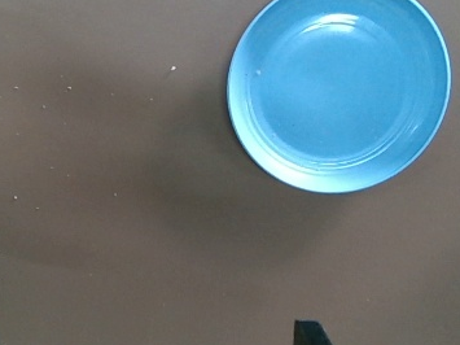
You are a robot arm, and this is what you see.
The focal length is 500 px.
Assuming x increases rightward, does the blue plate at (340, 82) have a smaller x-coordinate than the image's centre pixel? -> No.
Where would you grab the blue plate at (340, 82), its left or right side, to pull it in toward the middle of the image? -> Left.
